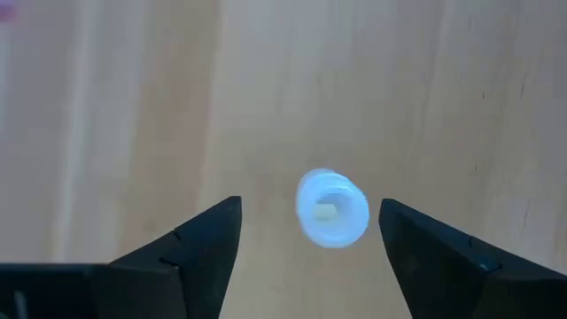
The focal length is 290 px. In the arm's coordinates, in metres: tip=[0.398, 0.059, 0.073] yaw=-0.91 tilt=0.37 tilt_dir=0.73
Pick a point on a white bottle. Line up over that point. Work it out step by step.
White bottle: at (333, 215)
Going straight down, the gripper lands at: (310, 206)
Offset right in the image ≈ 0.010 m
Offset up in the image ≈ -0.004 m
Image right, in the arm's axes = (cos(yaw), sin(yaw)) = (cos(-0.91), sin(-0.91)) = (0.614, -0.790)
Image up, in the arm's axes = (-sin(yaw), cos(yaw)) = (0.790, 0.614)
Move = offset right × image right + offset up × image up = 0.010 × (0.614, -0.790) + (-0.004) × (0.790, 0.614) = (0.003, -0.010) m
New position = tip + move = (0.398, 0.059) + (0.003, -0.010) = (0.401, 0.049) m
Distance to move = √(0.003² + (-0.010)²) = 0.010 m
Lined up already (within 0.02 m)? 0.010 < 0.02, so yes
